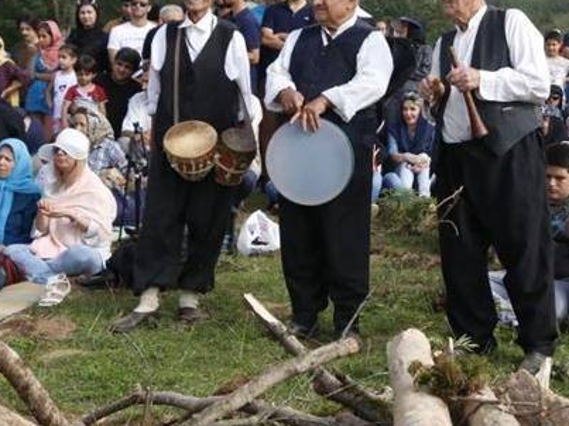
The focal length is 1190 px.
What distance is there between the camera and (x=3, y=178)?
919 centimetres

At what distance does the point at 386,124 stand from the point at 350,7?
534 centimetres

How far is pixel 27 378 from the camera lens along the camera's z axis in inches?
151

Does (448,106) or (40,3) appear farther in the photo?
(40,3)

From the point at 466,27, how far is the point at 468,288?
1.38 metres

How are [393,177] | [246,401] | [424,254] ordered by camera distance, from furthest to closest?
[393,177]
[424,254]
[246,401]

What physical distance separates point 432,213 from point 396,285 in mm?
710

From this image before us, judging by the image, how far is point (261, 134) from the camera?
901 cm

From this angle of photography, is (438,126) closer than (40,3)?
Yes

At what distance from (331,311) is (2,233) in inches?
114

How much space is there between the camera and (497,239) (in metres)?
6.11

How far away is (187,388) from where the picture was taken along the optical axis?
5.81m

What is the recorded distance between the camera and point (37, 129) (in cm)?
1159

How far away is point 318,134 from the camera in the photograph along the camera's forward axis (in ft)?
21.4

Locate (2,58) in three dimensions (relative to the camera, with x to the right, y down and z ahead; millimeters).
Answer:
(-2960, -1624, 12634)

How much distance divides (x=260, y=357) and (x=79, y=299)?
6.46ft

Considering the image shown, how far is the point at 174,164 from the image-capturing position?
6.93 m

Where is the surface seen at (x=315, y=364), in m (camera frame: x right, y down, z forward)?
(0.11, 0.54, 4.24)

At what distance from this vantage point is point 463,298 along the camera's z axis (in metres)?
6.33

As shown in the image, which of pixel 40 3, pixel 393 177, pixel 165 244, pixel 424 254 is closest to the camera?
pixel 165 244

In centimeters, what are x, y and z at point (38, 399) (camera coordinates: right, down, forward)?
(-78, 59, 381)

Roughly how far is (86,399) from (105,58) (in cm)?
668
